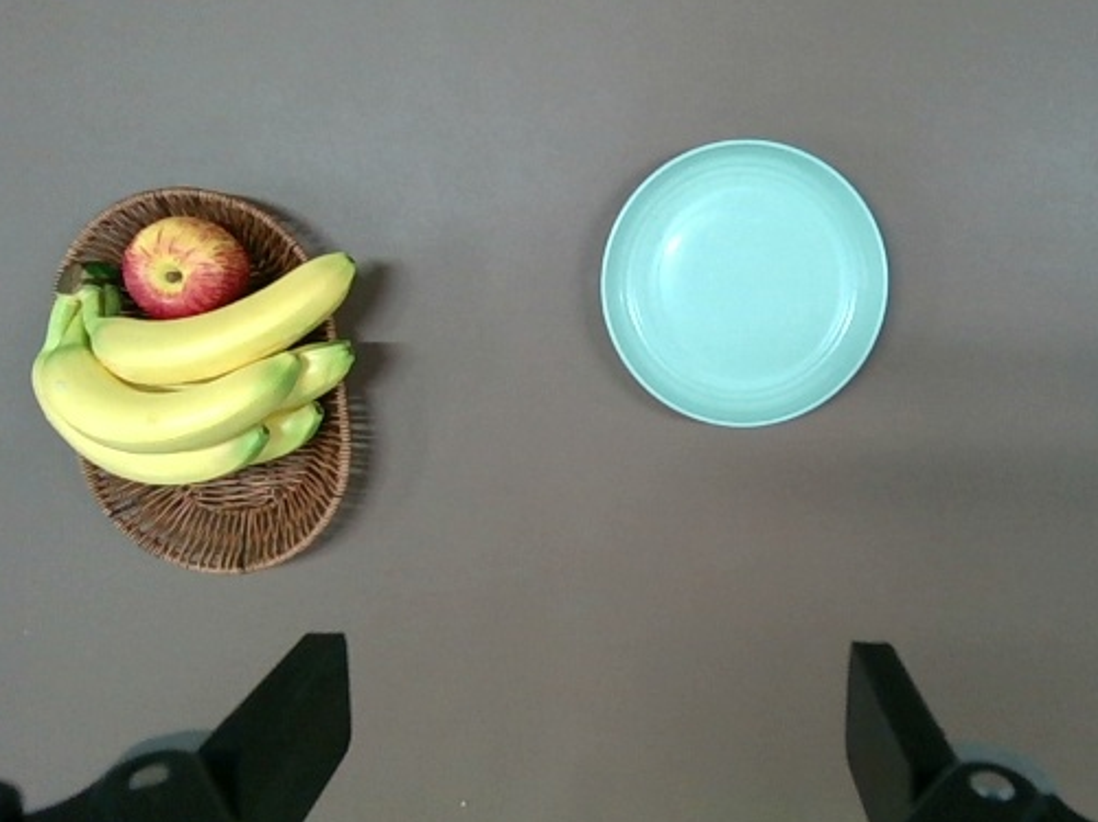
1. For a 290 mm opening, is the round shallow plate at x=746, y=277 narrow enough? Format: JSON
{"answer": true}
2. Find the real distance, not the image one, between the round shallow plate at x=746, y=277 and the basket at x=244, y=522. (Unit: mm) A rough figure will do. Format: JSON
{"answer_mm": 418}
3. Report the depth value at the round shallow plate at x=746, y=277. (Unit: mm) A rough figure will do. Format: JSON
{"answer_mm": 608}
